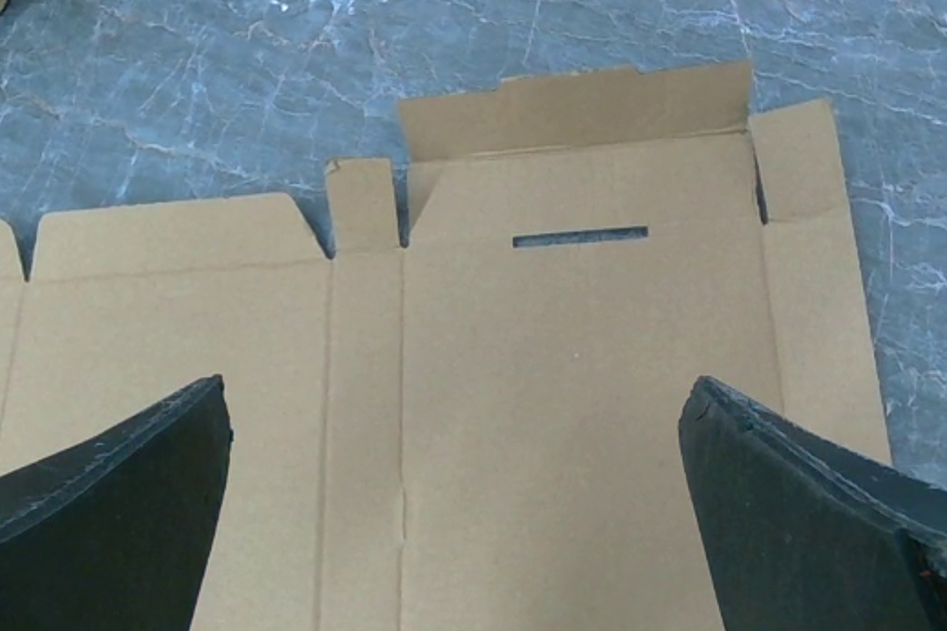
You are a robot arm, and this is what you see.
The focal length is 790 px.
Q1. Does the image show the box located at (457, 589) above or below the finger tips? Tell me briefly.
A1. The box located at (457, 589) appears below the finger tips in the image.

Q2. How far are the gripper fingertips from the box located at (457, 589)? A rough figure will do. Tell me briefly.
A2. The Euclidean distance from the gripper fingertips to the box located at (457, 589) is 14 centimeters.

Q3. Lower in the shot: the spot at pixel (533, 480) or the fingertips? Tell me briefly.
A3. In the shot, the spot at pixel (533, 480) appears lower than the fingertips.

